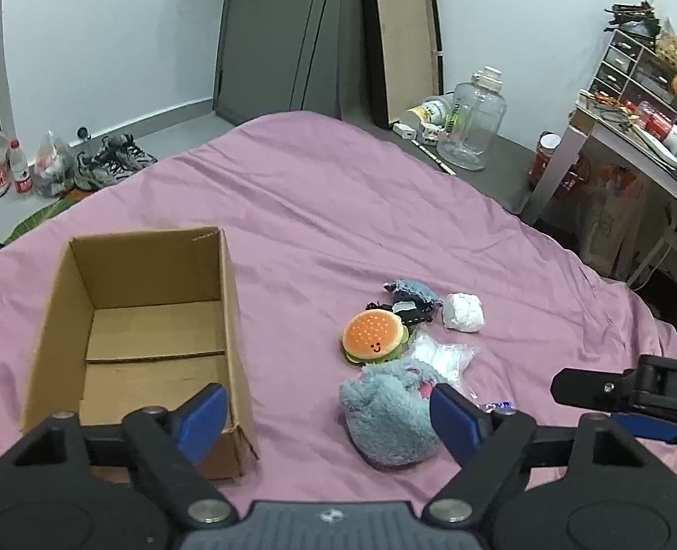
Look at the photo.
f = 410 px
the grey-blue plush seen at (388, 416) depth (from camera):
286 mm.
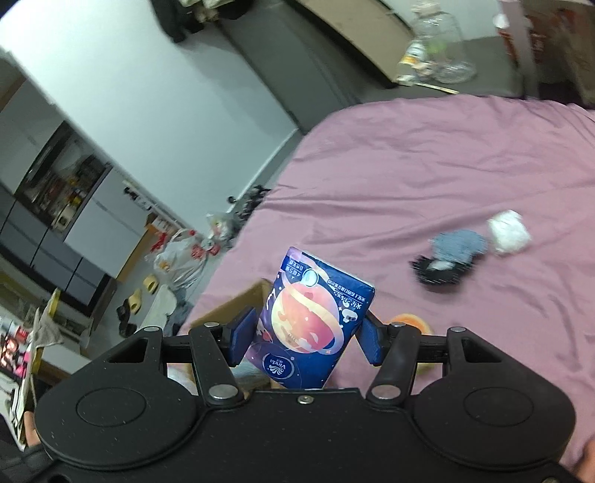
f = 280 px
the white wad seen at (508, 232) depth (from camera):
226 mm.
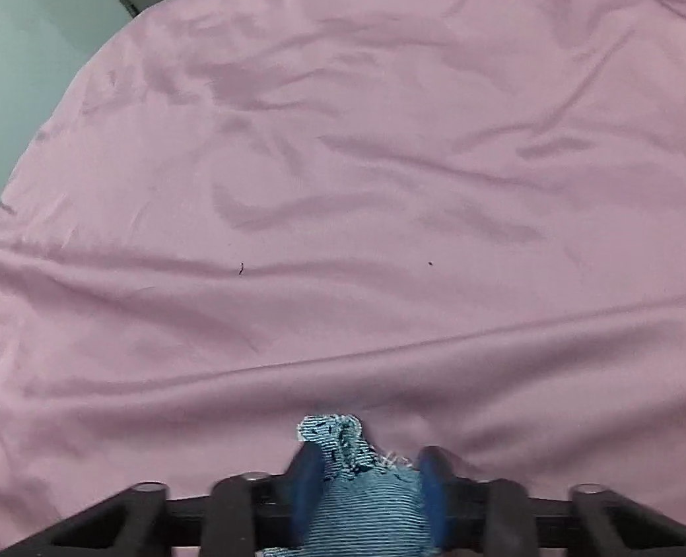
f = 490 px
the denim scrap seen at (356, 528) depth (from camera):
117 mm.
